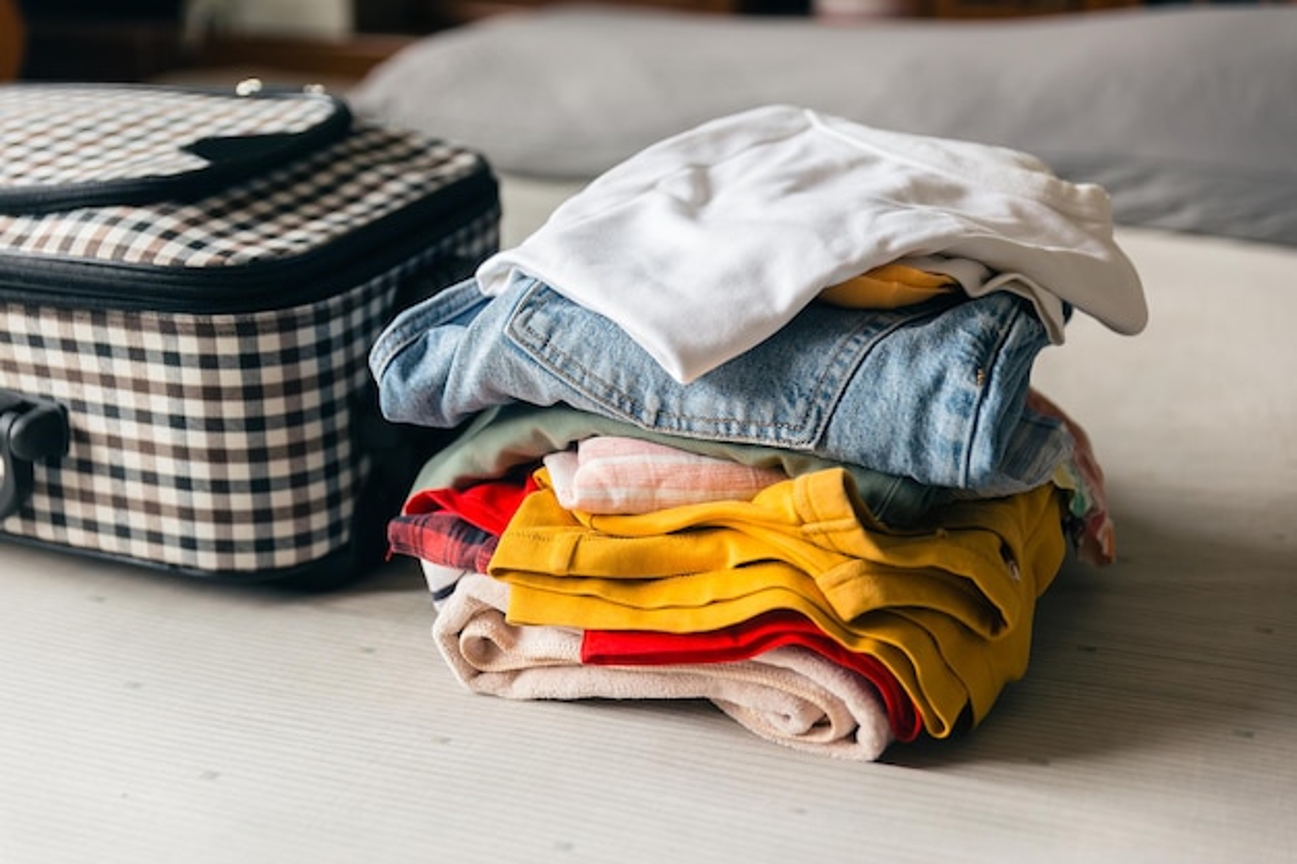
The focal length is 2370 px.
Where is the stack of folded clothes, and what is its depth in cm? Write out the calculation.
Pixel: (763, 429)
Edges: (396, 548), (1142, 305)
Apparent size = √((1142 − 396)² + (548 − 305)²) = 785 px
True size ≈ 37.8 cm
Distance from the camera = focal length × true size / apparent size = 2370 × 37.8 / 785 = 114.1 cm
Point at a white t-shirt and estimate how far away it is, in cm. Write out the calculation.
Pixel: (813, 231)
Edges: (477, 274), (1111, 224)
Apparent size = √((1111 − 477)² + (274 − 224)²) = 636 px
True size ≈ 31.4 cm
Distance from the camera = focal length × true size / apparent size = 2370 × 31.4 / 636 = 117.0 cm
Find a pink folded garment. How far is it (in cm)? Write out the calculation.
Pixel: (736, 686)
Edges: (434, 632), (889, 728)
Apparent size = √((889 − 434)² + (728 − 632)²) = 465 px
True size ≈ 22.7 cm
Distance from the camera = focal length × true size / apparent size = 2370 × 22.7 / 465 = 115.7 cm
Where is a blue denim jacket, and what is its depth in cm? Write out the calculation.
Pixel: (761, 394)
Edges: (376, 351), (1065, 432)
Apparent size = √((1065 − 376)² + (432 − 351)²) = 694 px
True size ≈ 33.0 cm
Distance from the camera = focal length × true size / apparent size = 2370 × 33.0 / 694 = 112.7 cm
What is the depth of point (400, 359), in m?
1.214
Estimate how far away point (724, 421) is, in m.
1.125
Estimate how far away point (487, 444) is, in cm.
121.2
